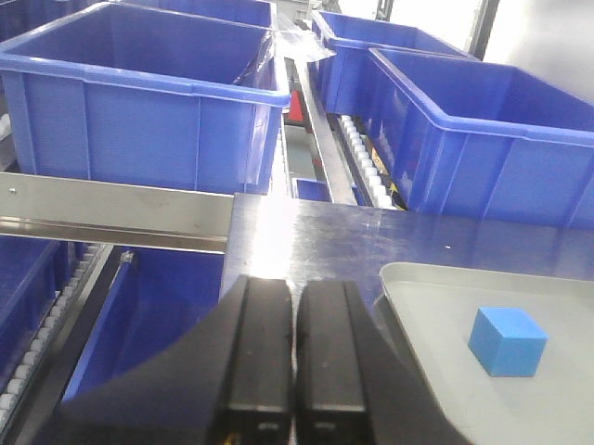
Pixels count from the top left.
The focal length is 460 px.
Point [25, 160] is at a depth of 602 millimeters.
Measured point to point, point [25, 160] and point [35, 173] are 20 millimeters apart.
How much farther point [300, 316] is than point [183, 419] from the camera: 43 millimeters.
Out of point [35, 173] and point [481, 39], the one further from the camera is point [481, 39].
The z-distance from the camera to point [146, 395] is 71 millimeters.
